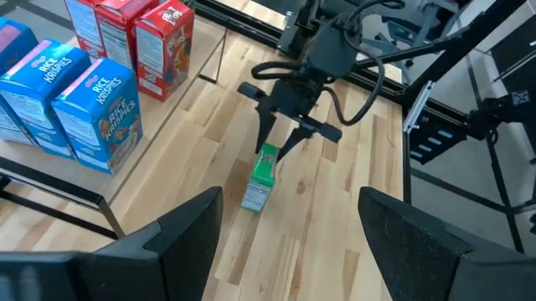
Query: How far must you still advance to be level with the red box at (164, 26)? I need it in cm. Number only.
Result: 25.9
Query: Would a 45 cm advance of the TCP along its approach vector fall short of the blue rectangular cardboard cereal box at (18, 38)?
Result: no
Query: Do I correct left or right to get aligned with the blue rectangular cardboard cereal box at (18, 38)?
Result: left
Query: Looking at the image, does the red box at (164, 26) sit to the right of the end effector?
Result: no
